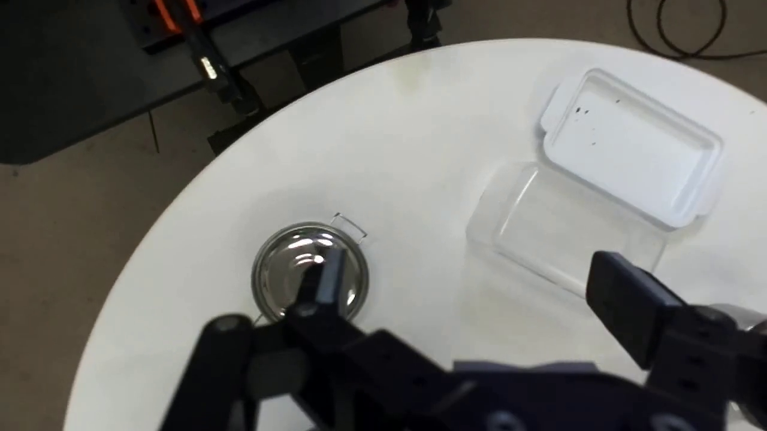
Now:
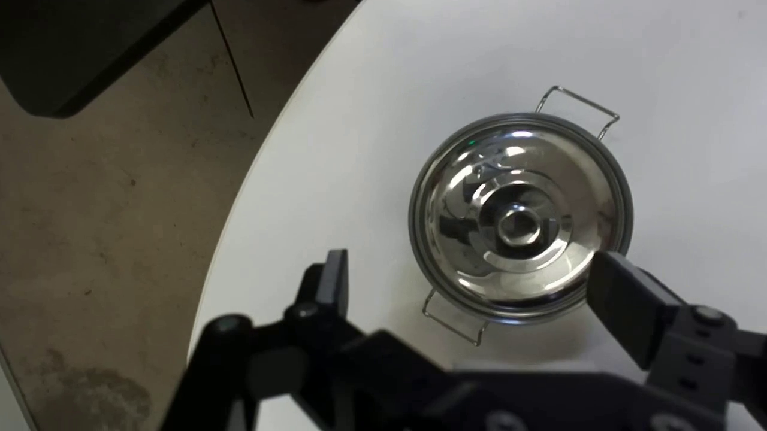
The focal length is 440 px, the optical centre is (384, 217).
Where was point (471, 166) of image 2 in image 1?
[297, 243]
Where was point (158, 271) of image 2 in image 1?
[33, 263]
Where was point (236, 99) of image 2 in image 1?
[147, 111]
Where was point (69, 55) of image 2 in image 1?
[44, 123]
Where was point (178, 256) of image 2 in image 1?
[59, 250]
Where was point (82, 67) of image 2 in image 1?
[53, 133]
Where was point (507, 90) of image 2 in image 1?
[334, 199]
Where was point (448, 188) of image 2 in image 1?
[281, 251]
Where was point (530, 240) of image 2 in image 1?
hidden
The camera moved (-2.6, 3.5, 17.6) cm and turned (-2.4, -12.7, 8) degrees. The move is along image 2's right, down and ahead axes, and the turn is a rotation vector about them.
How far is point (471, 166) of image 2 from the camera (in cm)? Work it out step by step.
In image 1: (297, 243)
Lens distortion: small
Corrected for the turn = (297, 243) rotated by (2.4, 12.7, -8) degrees = (398, 229)
Parallax in x = 398 − 471 = -73 px
Pixels from centre = 398 − 384 = 14 px
Depth = (focal length × move right − pixels from centre × move ahead) ÷ parallax = (440 × (-2.6) − 14 × 17.6) ÷ (-73) = (-1144 − 246.4) ÷ (-73) = -1390.4 ÷ (-73) = 19.0 cm
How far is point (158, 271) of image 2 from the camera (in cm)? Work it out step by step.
In image 1: (33, 263)
Lens distortion: small
Corrected for the turn = (33, 263) rotated by (2.4, 12.7, -8) degrees = (178, 275)
Parallax in x = 178 − 158 = 20 px
Pixels from centre = 178 − 384 = -206 px
Depth = (focal length × move right − pixels from centre × move ahead) ÷ parallax = (440 × (-2.6) − (-206) × 17.6) ÷ 20 = (-1144 − (-3625.6)) ÷ 20 = 2481.6 ÷ 20 = 124.1 cm
